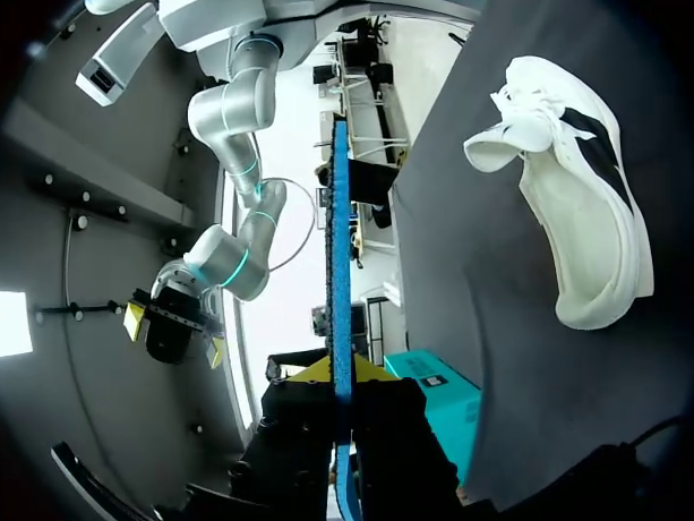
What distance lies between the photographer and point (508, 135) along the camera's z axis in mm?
112

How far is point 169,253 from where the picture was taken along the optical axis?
2581 mm

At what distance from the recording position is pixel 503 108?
0.158 metres

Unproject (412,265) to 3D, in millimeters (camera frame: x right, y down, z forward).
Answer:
(235, 18, 833)

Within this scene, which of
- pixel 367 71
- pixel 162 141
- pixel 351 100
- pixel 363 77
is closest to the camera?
pixel 162 141

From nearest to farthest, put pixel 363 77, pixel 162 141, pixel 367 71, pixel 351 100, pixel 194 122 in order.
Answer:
pixel 194 122 → pixel 162 141 → pixel 367 71 → pixel 363 77 → pixel 351 100

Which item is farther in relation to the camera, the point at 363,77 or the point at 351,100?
the point at 351,100

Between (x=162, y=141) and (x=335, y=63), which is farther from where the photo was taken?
(x=335, y=63)

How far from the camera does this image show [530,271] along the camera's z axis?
10.38 inches

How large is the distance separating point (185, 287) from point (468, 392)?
563 mm

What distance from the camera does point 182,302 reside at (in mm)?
265

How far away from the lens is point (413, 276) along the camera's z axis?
0.820 m

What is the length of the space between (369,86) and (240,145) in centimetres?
437.5

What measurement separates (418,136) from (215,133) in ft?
1.782

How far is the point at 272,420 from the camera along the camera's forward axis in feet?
0.215

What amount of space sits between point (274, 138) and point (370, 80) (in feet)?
5.988

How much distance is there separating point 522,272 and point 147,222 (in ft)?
10.551

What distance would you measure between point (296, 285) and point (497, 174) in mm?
3076

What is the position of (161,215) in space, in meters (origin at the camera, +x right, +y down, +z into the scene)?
(-2.096, -0.519, 2.073)

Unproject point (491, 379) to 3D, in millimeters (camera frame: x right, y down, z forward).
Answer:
(268, 218, 342)

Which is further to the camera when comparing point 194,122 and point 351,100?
point 351,100

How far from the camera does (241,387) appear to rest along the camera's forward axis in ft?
8.861

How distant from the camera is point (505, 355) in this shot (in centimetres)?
31.4
